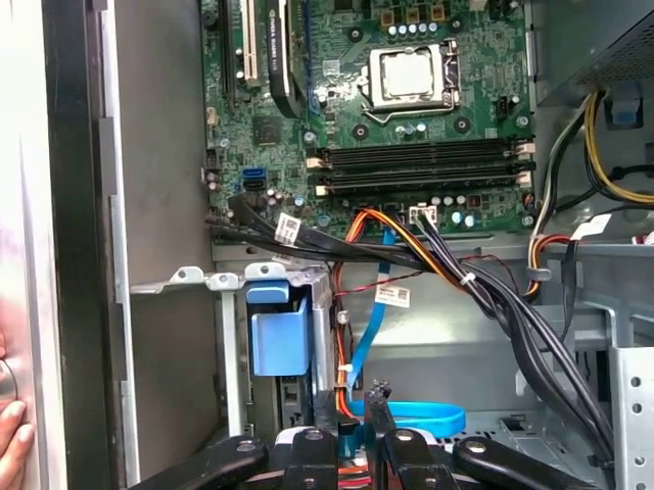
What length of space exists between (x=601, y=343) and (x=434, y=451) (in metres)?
0.251

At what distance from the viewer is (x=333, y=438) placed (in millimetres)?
111

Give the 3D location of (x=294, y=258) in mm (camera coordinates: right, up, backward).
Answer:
(-20, -5, -259)

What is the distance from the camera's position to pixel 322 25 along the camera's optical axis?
307 mm

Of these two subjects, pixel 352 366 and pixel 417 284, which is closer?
pixel 352 366

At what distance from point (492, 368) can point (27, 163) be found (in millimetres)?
427

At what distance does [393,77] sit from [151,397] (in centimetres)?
26.5

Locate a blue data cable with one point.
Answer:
(421, 413)

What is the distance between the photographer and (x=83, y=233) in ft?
0.522

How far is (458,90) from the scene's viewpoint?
29.4cm

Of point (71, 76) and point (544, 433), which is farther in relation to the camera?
point (544, 433)

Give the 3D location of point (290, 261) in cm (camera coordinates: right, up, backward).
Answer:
(-2.2, -0.7, -25.8)

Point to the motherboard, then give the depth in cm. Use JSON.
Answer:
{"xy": [409, 134], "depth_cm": 29.6}

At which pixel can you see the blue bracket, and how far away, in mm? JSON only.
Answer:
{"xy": [277, 342], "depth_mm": 170}

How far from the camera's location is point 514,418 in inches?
12.24

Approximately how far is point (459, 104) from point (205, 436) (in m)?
0.300

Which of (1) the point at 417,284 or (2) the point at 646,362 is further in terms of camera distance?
(1) the point at 417,284

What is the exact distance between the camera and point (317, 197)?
30.6 centimetres

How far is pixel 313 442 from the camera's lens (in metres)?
0.108

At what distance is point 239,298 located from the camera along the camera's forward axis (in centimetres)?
17.8
